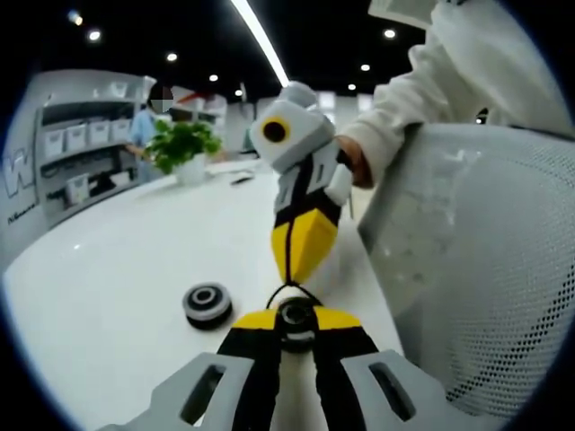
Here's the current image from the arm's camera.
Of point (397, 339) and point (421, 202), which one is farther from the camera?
Point (421, 202)

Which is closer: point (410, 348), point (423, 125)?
Point (410, 348)

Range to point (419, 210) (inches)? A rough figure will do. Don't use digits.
Eight inches

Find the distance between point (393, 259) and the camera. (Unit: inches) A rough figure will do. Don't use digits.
Eight inches

